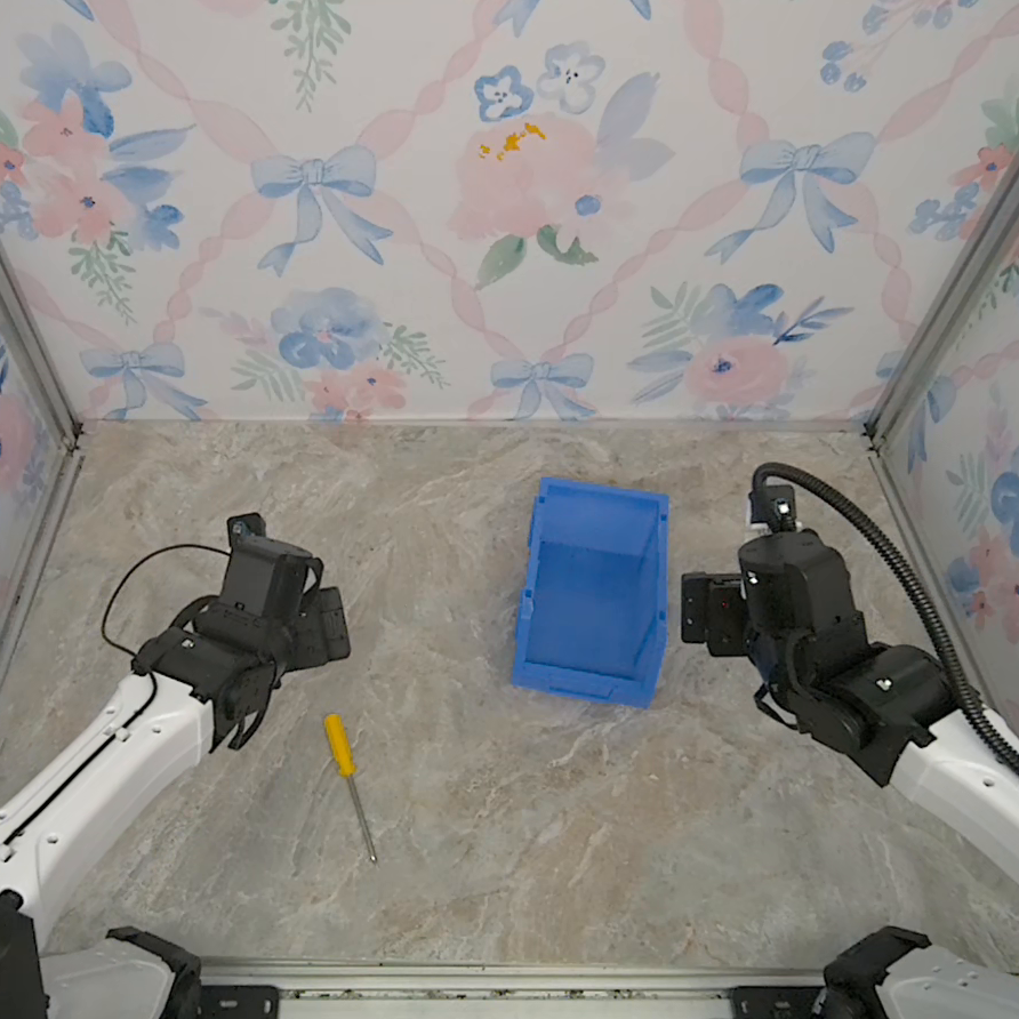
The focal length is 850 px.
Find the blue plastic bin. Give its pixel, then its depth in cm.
(598, 572), 106.4 cm
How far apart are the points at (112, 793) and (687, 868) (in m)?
0.600
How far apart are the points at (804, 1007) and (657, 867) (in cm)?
16.5
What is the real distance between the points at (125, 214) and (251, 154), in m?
0.173
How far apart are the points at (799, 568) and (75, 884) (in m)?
0.486
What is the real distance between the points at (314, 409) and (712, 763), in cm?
70.8
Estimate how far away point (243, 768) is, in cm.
91.4
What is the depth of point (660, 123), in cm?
92.4
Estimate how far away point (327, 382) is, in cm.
120.9
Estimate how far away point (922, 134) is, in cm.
92.7
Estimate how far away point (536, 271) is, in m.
1.066
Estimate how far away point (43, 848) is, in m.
0.455
